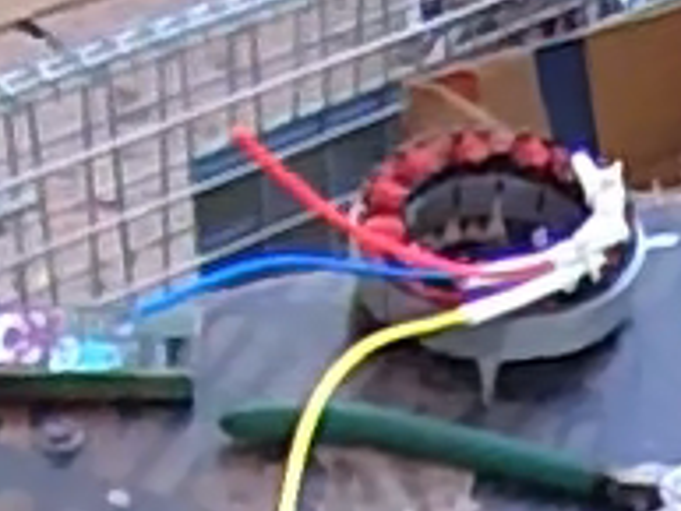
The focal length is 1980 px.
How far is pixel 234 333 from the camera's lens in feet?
1.97

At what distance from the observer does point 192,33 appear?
1.12 m

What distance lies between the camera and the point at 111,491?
53.9 cm

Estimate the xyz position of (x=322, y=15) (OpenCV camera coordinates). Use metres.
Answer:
(-0.010, -0.145, 1.197)

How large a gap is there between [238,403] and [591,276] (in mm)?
108

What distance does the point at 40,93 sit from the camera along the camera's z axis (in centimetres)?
109.6

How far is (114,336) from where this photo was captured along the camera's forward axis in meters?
0.57

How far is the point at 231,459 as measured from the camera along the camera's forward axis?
1.828 ft

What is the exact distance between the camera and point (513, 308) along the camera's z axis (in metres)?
0.56

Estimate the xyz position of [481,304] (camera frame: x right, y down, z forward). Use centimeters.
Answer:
(3.9, 1.4, 55.0)

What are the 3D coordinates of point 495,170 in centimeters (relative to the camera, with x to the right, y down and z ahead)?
(4.9, -2.7, 62.0)

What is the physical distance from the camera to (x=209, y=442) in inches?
22.15

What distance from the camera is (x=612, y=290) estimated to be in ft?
1.89

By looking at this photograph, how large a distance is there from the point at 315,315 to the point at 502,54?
2.362 ft

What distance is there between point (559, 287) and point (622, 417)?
45 millimetres
